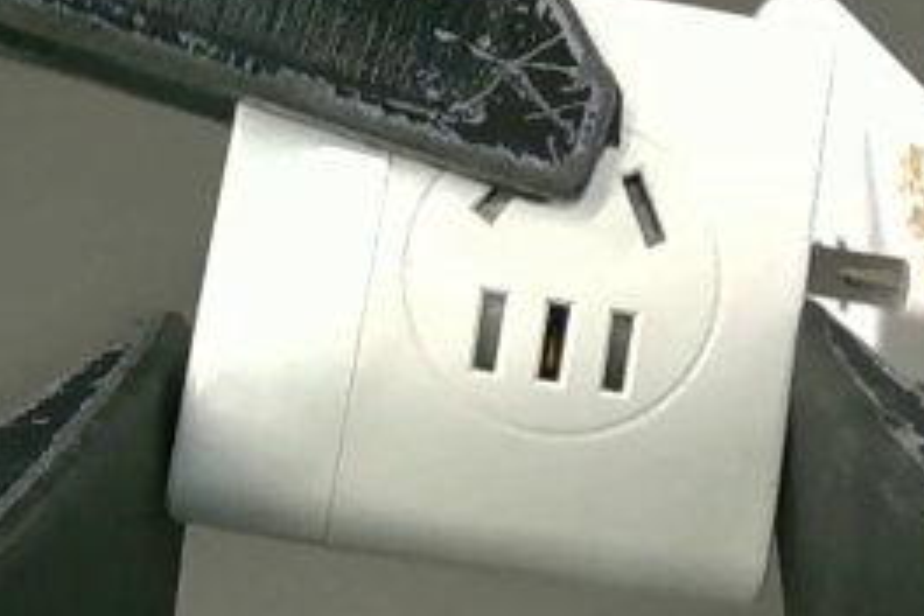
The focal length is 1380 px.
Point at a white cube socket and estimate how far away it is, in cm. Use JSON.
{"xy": [446, 369], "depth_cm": 12.9}
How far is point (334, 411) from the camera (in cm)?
12.9
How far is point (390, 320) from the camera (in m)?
0.130
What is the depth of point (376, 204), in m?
0.131
